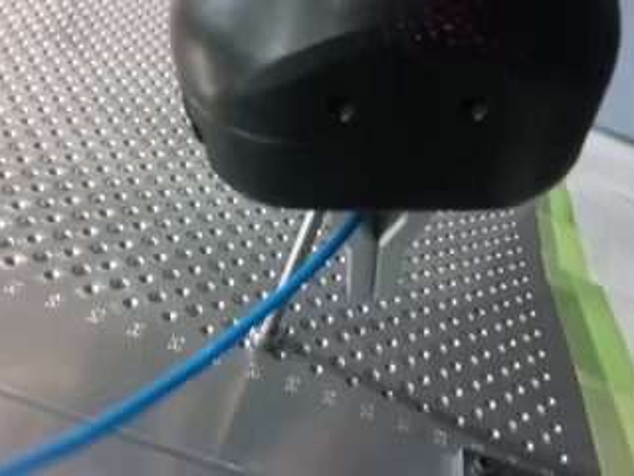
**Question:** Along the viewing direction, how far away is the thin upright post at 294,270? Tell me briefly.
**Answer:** Depth: 28.6 cm.

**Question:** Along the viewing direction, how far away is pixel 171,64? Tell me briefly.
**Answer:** Depth: 53.6 cm.

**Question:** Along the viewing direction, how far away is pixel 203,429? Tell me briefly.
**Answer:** Depth: 25.9 cm.

